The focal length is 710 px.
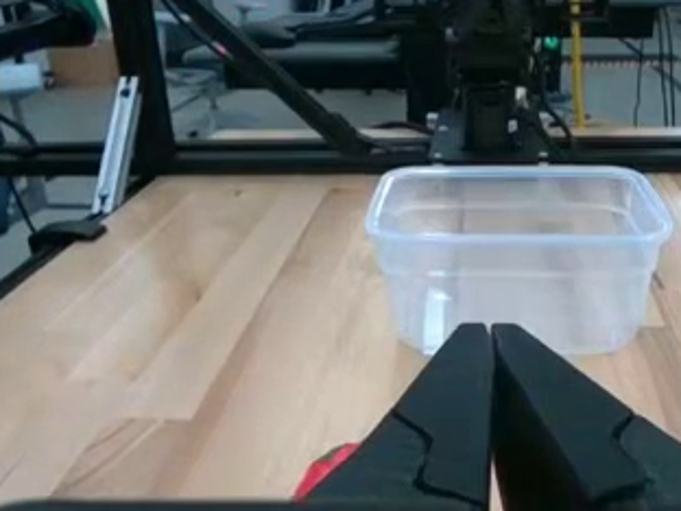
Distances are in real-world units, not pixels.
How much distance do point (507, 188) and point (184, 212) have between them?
33.7cm

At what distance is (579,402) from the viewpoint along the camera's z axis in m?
0.075

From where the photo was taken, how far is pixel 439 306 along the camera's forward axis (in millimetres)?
409

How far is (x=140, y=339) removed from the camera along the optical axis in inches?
19.00

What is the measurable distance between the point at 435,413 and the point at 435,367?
13 mm

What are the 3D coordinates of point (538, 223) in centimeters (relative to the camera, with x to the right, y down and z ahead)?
(13.9, -2.2, 48.2)

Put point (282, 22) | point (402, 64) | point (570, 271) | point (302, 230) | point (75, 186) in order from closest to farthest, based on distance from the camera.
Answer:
point (570, 271) < point (302, 230) < point (75, 186) < point (402, 64) < point (282, 22)

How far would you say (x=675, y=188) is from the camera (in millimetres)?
653

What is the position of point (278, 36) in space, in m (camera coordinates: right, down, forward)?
(-0.101, -0.371, 1.202)

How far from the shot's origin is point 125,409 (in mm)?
413

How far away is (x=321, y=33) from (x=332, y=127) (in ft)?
1.787

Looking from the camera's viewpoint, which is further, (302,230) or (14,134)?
(14,134)

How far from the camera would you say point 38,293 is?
55.8 centimetres

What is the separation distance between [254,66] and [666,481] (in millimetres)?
714

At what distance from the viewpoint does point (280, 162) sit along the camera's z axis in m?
0.780

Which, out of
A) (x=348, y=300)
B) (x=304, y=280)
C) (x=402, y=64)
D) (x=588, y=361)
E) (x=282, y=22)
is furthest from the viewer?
(x=282, y=22)

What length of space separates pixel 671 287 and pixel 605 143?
31.6 centimetres

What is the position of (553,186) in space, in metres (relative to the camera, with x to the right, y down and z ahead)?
(0.147, -0.047, 0.470)

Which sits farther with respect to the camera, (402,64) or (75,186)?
(402,64)

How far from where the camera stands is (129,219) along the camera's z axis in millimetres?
683

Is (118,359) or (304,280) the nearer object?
(118,359)

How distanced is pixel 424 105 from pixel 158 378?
815 millimetres

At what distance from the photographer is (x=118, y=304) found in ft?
1.731
